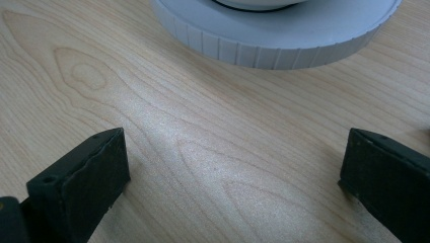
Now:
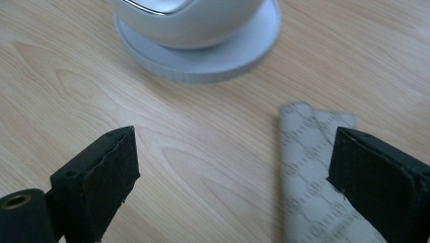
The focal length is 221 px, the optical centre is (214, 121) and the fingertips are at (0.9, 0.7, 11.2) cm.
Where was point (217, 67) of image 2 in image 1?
[311, 40]
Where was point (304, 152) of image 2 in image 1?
out of view
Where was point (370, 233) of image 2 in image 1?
out of view
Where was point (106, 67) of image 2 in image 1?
[129, 44]
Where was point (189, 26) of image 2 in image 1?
out of view
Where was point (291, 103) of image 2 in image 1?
out of view
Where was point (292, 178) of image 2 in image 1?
out of view
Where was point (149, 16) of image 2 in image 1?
out of view
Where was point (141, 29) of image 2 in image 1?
out of view
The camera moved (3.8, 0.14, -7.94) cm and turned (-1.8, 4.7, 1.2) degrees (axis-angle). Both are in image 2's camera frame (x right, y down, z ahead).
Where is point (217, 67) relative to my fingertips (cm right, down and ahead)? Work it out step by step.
In image 1: (311, 40)
Lens distortion: small
Corrected for the turn = (311, 40) rotated by (1.8, -4.7, -1.2) degrees = (289, 33)
Shift in x = 289 - 217 = 72 px
Pixels from centre = 289 - 214 = 75 px
Depth = (focal length * move right - pixels from centre * move ahead) / shift = (221 * 3.8 - 75 * (-7.94)) / 72 = (839.8 - (-595.5)) / 72 = 1435.3 / 72 = 19.9 cm
Right of the camera = (x - centre x) * depth / focal length = (217 - 214) * 19.9 / 221 = 0.3 cm
Down from the camera = (y - centre y) * depth / focal length = (67 - 121) * 19.9 / 221 = -4.9 cm
Offset = (right, down, depth) - fingertips = (0.3, -4.9, 19.9) - (0.9, 0.7, 11.2) = (-0.6, -5.6, 8.7) cm
Between the fingers? no
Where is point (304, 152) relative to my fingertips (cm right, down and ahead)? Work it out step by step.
In image 1: out of view, so can't triangulate
Depth by eye ~ 15.4 cm
Right of the camera = (x - centre x) * depth / focal length = (304 - 214) * 15.4 / 221 = 6.3 cm
Down from the camera = (y - centre y) * depth / focal length = (152 - 121) * 15.4 / 221 = 2.2 cm
Offset = (right, down, depth) - fingertips = (6.3, 2.2, 15.4) - (0.9, 0.7, 11.2) = (5.4, 1.5, 4.2) cm
Between the fingers? no
